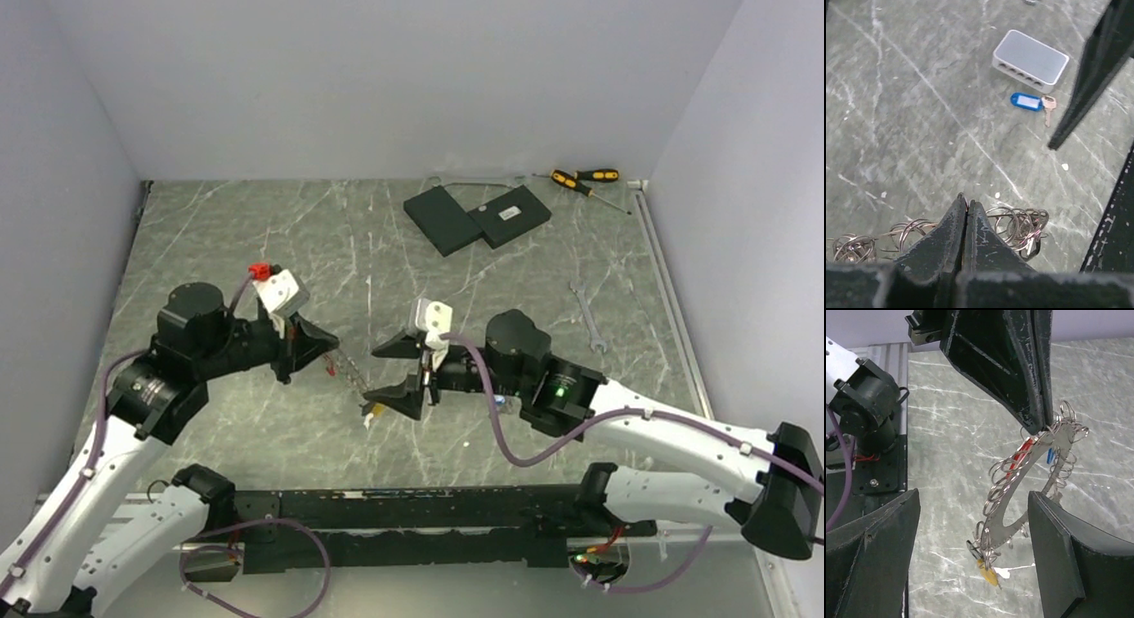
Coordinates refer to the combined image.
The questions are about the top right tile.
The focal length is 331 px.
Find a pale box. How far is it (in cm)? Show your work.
Position in the image: (1031, 58)
Opposite edges: (998, 45), (1060, 77)
Size in pixels = √((1060 - 998)² + (77 - 45)²) = 70 px
True size ≈ 10.5 cm
Distance = focal length × true size / size in pixels = 331 × 10.5 / 70 = 49.6 cm
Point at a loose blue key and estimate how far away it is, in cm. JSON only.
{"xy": [1028, 102], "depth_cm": 48.8}
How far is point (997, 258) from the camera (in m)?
0.083
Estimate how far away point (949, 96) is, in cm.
47.8
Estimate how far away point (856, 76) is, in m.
0.470
